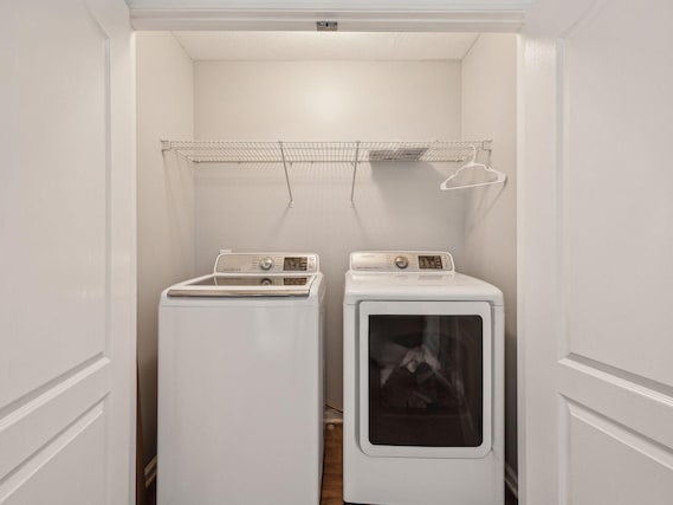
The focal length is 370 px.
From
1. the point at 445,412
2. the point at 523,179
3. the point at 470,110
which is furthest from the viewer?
the point at 470,110

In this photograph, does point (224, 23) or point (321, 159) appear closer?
point (224, 23)

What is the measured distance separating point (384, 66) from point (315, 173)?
0.86 m

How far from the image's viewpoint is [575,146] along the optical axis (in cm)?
91

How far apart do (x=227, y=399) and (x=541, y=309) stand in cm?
123

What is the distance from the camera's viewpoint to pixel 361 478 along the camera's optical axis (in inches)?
61.5

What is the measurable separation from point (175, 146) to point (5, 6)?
1557 millimetres

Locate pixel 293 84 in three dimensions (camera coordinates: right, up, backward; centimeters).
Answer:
(-28, 113, -249)

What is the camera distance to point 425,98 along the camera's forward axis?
247 centimetres

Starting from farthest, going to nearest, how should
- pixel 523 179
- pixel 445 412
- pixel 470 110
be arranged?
1. pixel 470 110
2. pixel 445 412
3. pixel 523 179

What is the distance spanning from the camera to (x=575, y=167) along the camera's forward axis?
910 millimetres

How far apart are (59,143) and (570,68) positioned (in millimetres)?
1246

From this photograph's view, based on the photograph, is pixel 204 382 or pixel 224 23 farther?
pixel 204 382

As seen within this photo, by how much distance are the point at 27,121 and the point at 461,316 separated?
1472 mm

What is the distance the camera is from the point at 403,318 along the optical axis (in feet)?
5.10

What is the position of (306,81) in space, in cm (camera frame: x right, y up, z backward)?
(-19, 115, -249)

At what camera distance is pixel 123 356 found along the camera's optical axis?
3.85 ft

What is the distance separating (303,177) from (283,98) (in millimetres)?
549

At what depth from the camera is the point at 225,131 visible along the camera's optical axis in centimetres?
251

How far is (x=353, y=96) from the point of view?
2.47 metres

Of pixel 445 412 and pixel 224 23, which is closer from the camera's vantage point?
pixel 224 23

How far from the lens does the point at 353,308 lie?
1.56 meters

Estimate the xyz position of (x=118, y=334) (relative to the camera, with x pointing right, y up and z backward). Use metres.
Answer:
(-0.65, -0.25, -1.14)
